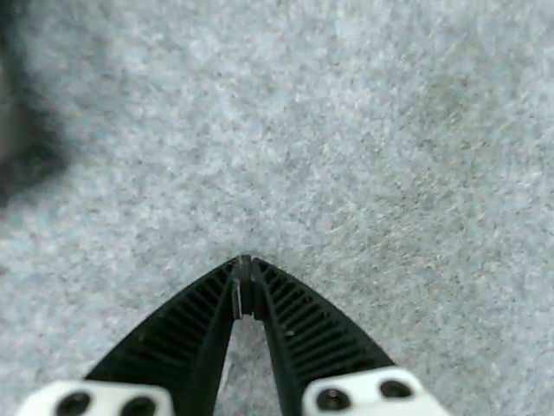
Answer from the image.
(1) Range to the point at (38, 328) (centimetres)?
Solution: 11.5cm
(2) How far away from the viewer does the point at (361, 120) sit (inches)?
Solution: 4.6in
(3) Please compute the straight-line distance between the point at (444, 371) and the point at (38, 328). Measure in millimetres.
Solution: 139mm
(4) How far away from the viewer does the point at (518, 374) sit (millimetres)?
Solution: 155mm
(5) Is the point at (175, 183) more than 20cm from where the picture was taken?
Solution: no
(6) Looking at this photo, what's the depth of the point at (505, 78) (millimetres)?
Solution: 121mm
